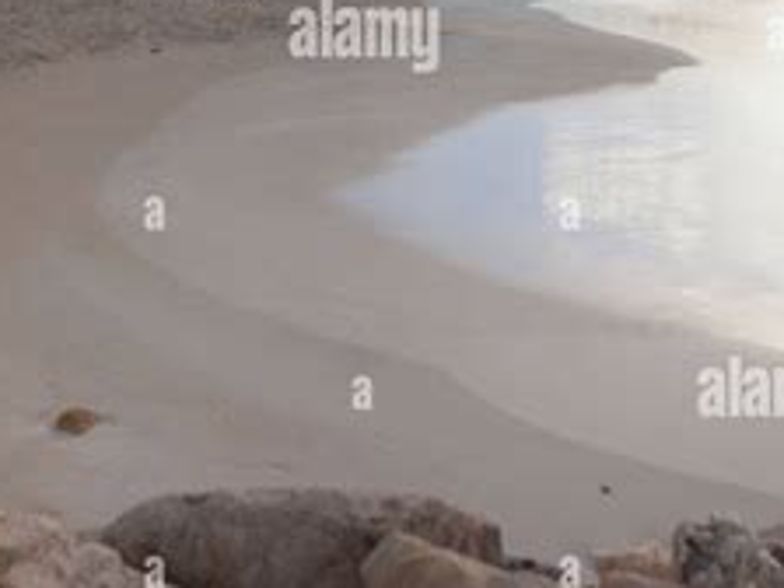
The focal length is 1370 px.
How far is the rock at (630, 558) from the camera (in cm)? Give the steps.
Edge pixels: (595, 560), (673, 560)
Actual span ≈ 26.7 cm
Span in the image = 673 - 595 = 78 px
Depth = focal length · actual span / span in the image = 1370 · 26.7 / 78 = 469.0 cm
